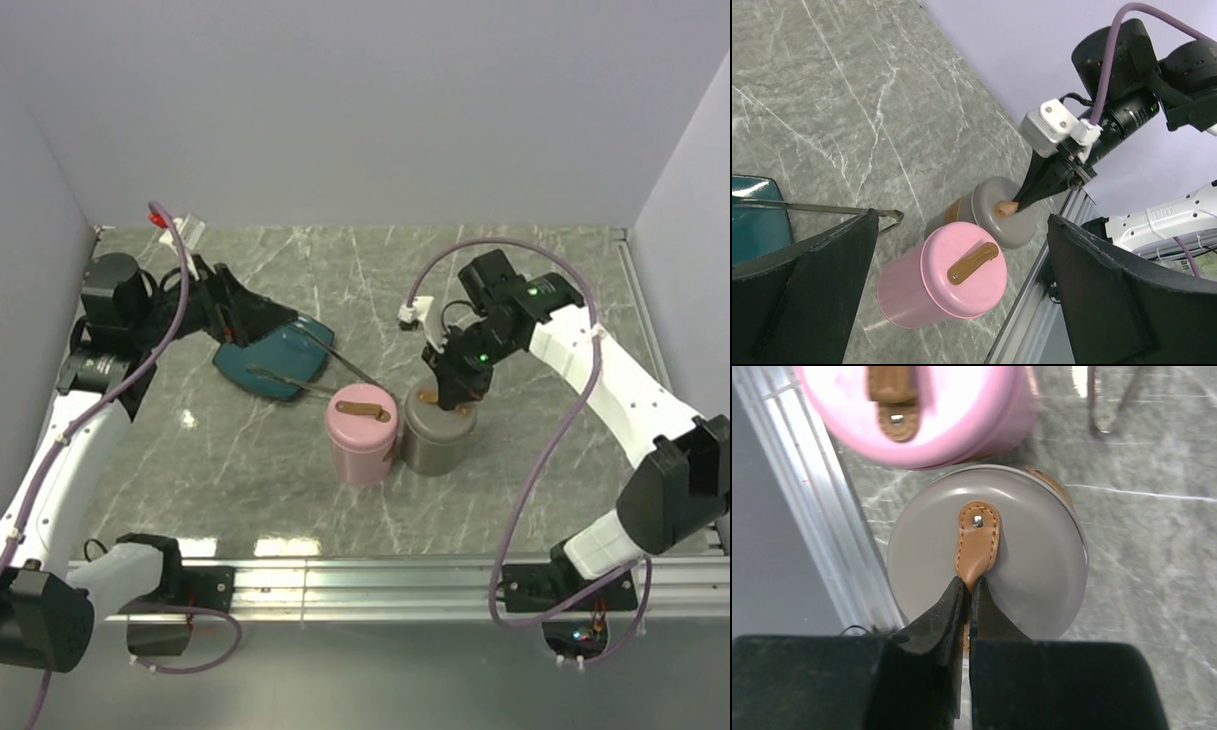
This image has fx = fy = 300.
my fingertips and the pink lunch box at <944, 281>, less than 0.12 metres apart? Return a boolean.
False
